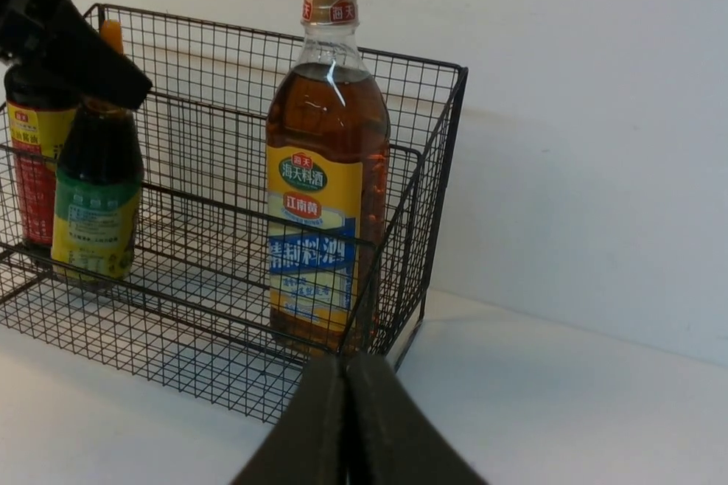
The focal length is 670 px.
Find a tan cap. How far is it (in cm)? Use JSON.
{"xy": [329, 8], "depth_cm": 41.4}
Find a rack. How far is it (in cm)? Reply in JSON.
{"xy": [172, 325], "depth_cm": 60.4}
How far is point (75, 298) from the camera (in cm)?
62.8
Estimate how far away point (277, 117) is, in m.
0.458
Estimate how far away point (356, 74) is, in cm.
44.0
